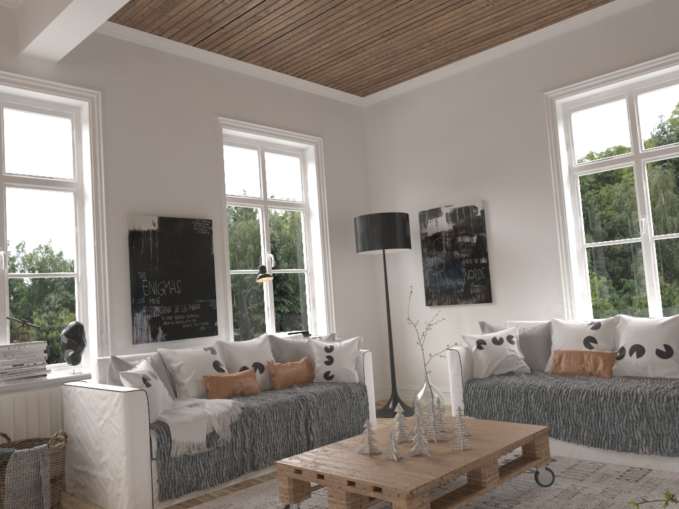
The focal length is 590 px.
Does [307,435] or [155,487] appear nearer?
[155,487]

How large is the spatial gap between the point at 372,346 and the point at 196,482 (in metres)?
2.92

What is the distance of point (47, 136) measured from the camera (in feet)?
13.2

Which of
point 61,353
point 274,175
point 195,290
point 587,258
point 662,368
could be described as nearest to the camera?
point 662,368

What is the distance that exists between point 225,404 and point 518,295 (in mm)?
2690

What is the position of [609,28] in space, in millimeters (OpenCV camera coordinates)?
(2045, -1709, 4451)

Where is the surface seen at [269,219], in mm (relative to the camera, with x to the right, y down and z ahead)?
(-639, -318, 5375)

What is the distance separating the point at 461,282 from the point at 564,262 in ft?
3.08

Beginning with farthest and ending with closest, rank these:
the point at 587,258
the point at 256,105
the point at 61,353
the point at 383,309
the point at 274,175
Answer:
1. the point at 383,309
2. the point at 274,175
3. the point at 256,105
4. the point at 587,258
5. the point at 61,353

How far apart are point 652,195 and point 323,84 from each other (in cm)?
303

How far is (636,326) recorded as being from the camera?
3675mm

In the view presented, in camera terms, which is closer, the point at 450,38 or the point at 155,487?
the point at 155,487

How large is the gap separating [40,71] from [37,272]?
4.33ft

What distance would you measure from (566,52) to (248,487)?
3.97 metres

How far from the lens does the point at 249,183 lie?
5.25 metres

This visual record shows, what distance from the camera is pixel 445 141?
17.9 feet

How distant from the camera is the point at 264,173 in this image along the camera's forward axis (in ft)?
17.5

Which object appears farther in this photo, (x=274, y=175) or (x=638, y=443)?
(x=274, y=175)

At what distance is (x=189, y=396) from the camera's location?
371 cm

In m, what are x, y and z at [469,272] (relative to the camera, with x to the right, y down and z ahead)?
(1.16, 0.16, 5.23)

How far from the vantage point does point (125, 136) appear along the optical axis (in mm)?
4220

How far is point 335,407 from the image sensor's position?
4.03 metres

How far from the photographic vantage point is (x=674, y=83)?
431cm
